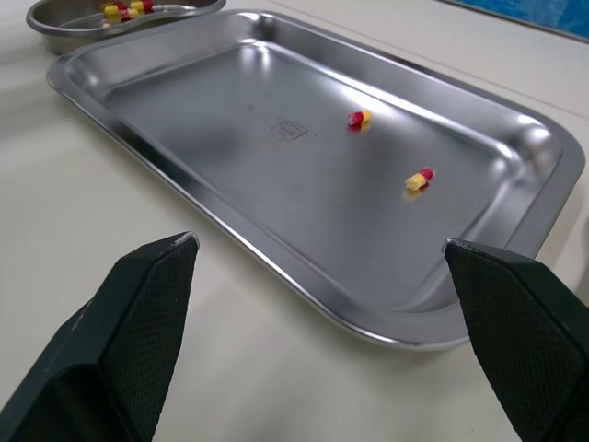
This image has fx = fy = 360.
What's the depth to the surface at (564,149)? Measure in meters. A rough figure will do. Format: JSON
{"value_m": 0.20}
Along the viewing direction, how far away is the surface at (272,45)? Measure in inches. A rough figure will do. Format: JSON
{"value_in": 13}
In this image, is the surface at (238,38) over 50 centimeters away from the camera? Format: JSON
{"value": false}
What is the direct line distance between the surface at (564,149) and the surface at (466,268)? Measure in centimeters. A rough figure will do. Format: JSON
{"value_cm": 16}
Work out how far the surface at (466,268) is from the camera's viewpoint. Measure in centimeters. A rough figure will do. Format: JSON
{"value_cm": 9}
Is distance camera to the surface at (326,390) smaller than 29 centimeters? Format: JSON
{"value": true}
